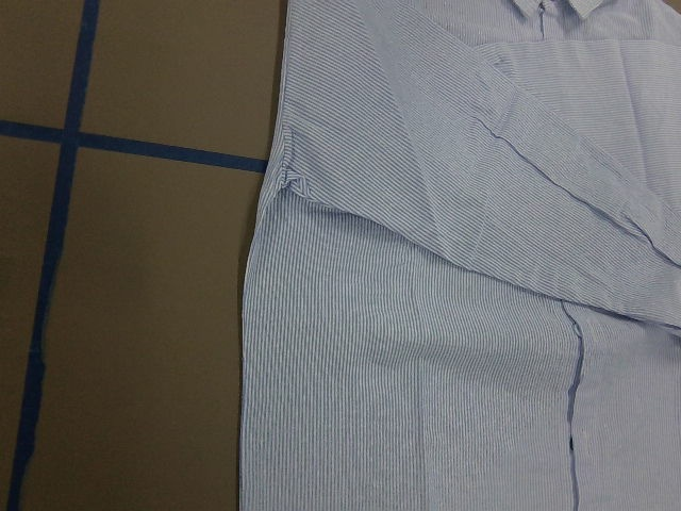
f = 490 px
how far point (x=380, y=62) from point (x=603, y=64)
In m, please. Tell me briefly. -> distance from point (x=380, y=62) to point (x=603, y=64) is roughly 0.239 m
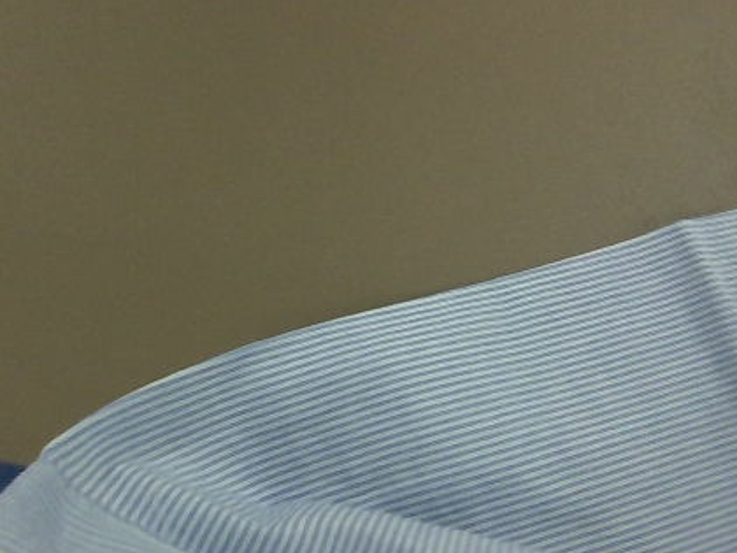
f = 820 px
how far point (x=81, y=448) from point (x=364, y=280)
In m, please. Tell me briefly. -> distance from point (x=81, y=448) to point (x=364, y=280) is roughly 0.102 m
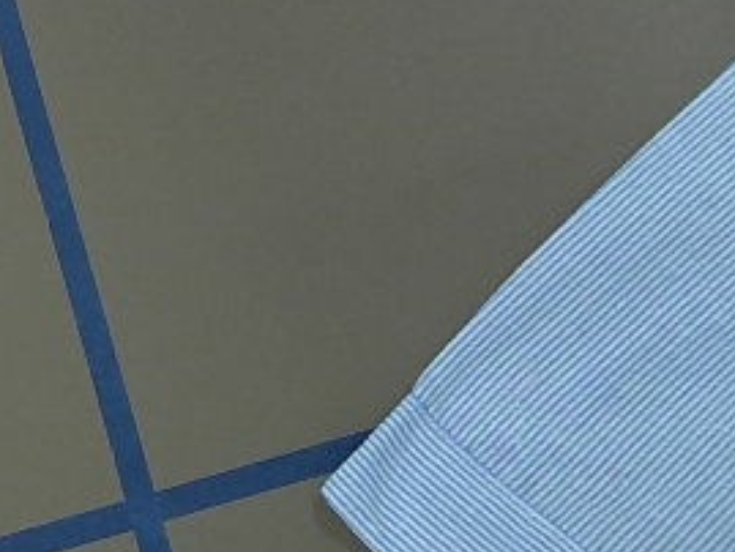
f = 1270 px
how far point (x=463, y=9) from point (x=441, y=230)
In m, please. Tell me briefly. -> distance from point (x=463, y=9) to point (x=441, y=230) is roughly 0.078 m
